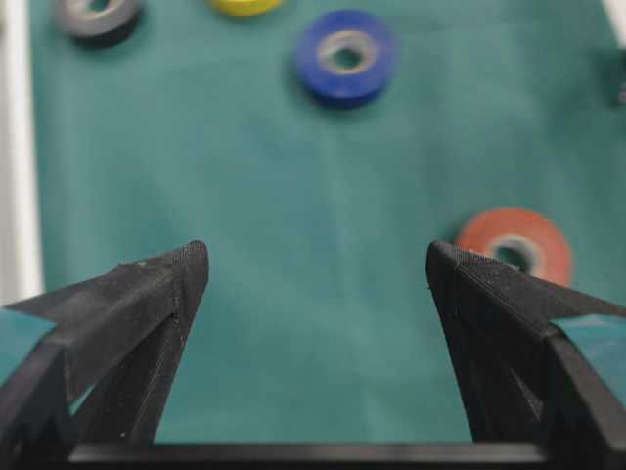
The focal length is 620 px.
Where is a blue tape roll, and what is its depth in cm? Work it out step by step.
Location: (353, 31)
Endpoints: (312, 23), (379, 90)
Span in pixels = sqrt((379 - 312)**2 + (90 - 23)**2) = 95 px
Real span ~ 7.6 cm
Distance from the camera = focal length * real span / span in pixels = 620 * 7.6 / 95 = 49.6 cm
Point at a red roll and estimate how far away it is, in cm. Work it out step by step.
Location: (515, 229)
Endpoints: (472, 220), (571, 258)
Span in pixels = sqrt((571 - 472)**2 + (258 - 220)**2) = 106 px
Real span ~ 6.9 cm
Distance from the camera = focal length * real span / span in pixels = 620 * 6.9 / 106 = 40.4 cm
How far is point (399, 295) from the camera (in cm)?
42.8
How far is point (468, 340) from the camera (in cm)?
13.7
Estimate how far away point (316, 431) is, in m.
0.399
